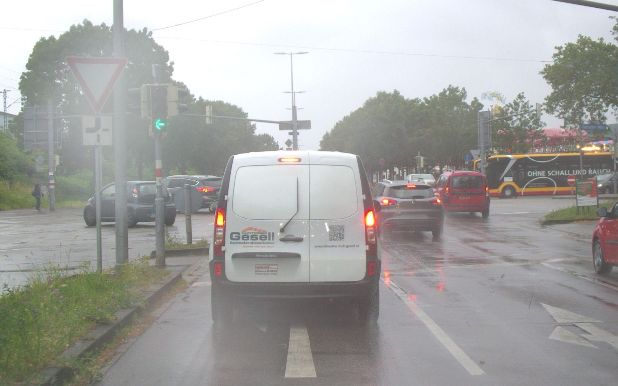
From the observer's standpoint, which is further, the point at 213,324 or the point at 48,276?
the point at 48,276

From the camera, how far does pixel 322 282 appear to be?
1061 cm

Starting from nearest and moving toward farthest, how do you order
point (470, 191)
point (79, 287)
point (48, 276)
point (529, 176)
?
1. point (79, 287)
2. point (48, 276)
3. point (470, 191)
4. point (529, 176)

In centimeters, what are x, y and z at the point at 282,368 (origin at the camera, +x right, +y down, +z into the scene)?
(-24, 170, 1052)

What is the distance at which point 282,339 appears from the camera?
1055cm

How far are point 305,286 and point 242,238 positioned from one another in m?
0.76

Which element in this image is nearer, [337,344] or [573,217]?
[337,344]

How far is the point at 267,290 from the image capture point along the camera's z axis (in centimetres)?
1063

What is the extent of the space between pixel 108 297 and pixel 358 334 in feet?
10.2

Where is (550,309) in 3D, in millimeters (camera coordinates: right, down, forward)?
(2857, 1403, 12922)

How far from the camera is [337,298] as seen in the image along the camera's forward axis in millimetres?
10542

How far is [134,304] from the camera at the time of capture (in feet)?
37.7

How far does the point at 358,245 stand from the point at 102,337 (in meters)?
2.68

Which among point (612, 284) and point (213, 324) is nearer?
point (213, 324)

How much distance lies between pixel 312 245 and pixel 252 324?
38.4 inches

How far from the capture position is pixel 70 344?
329 inches

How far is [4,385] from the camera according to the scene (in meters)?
6.56

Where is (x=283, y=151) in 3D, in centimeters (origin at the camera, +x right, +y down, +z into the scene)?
(-22, -35, 1061)

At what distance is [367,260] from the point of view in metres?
10.6

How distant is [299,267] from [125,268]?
4.33 metres

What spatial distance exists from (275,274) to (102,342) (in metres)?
2.01

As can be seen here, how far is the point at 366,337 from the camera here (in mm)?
10541

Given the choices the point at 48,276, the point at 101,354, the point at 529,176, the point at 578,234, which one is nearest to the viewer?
the point at 101,354
